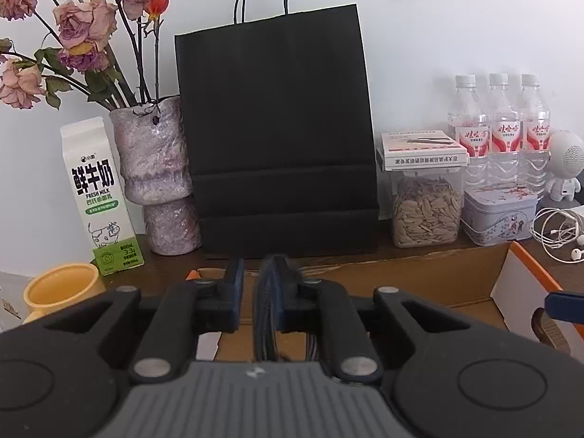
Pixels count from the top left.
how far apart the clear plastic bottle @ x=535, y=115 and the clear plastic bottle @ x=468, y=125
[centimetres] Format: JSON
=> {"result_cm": 12.8}
